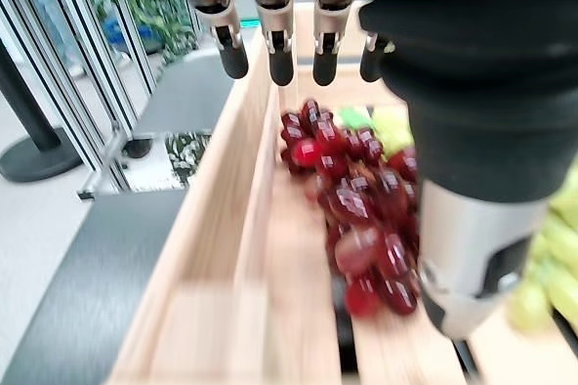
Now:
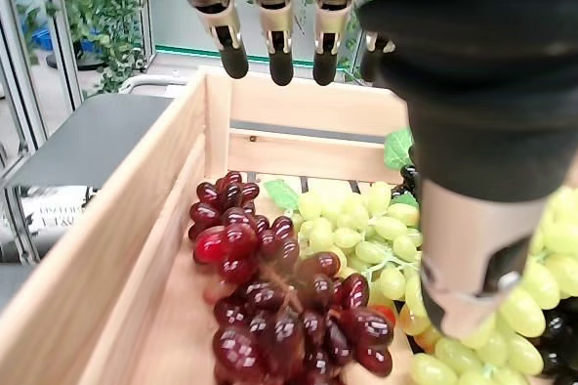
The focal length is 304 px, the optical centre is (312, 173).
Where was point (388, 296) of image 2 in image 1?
hidden
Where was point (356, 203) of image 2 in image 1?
hidden
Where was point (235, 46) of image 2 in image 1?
on the gripper
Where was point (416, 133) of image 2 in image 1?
on the gripper
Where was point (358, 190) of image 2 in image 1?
hidden
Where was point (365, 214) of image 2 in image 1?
hidden
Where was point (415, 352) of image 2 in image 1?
hidden
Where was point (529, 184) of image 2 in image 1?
on the gripper
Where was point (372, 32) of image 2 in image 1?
on the gripper
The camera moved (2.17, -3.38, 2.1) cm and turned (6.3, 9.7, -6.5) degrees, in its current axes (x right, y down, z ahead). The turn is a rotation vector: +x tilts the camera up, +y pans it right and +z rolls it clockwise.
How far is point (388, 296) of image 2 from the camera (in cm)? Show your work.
Match in image 1: hidden, so can't triangulate
Depth ≈ 24.9 cm
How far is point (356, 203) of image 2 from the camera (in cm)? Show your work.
Match in image 1: hidden, so can't triangulate
Depth ≈ 31.2 cm
